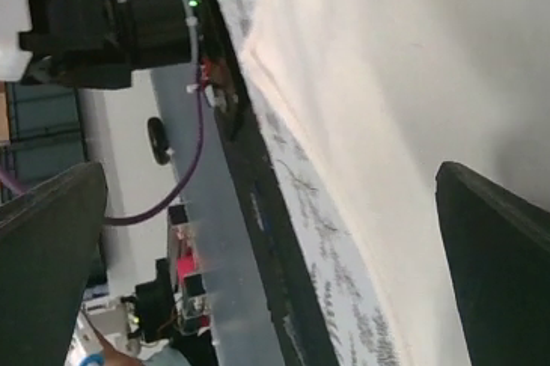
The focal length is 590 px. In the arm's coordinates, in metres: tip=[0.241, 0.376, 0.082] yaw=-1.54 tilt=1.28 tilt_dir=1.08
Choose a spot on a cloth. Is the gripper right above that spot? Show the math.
Cloth: at (523, 8)
Where the gripper would land: (470, 141)
Offset right in the image ≈ 0.014 m
Offset up in the image ≈ 0.042 m
Image right, in the arm's axes = (cos(yaw), sin(yaw)) = (cos(-1.54), sin(-1.54)) = (0.031, -1.000)
Image up, in the arm's axes = (-sin(yaw), cos(yaw)) = (1.000, 0.031)
Move = offset right × image right + offset up × image up = 0.014 × (0.031, -1.000) + 0.042 × (1.000, 0.031) = (0.042, -0.013) m
Target = tip + move = (0.241, 0.376) + (0.042, -0.013) = (0.283, 0.363) m
Distance to move = √(0.042² + (-0.013)²) = 0.044 m
Lined up (within 0.02 m)? 0.044 ≥ 0.02, so no
